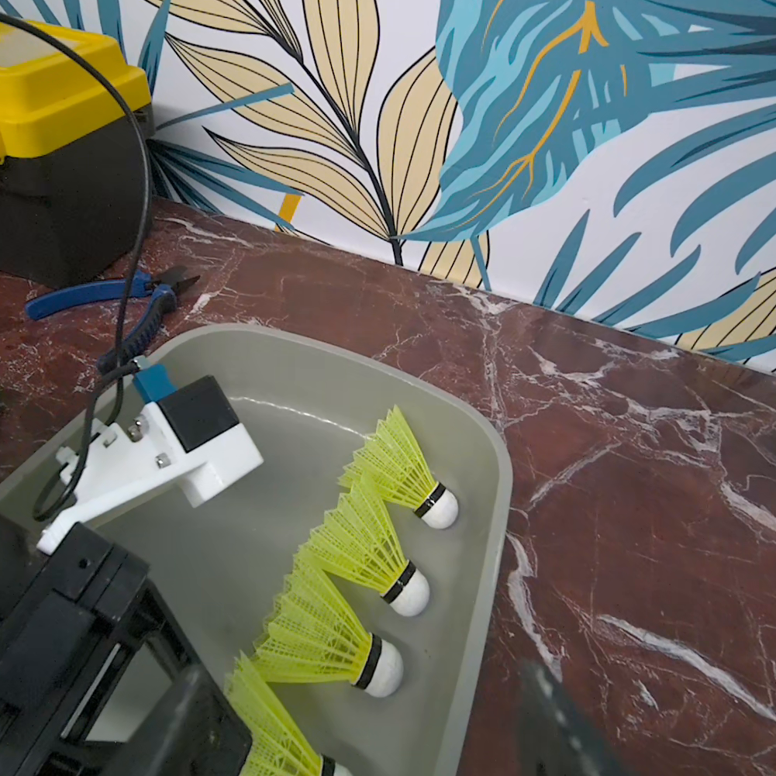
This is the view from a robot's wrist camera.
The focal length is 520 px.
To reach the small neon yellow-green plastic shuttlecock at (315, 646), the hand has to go left.
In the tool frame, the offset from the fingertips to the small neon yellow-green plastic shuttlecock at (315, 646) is 26 mm left, 140 mm down and 123 mm forward.
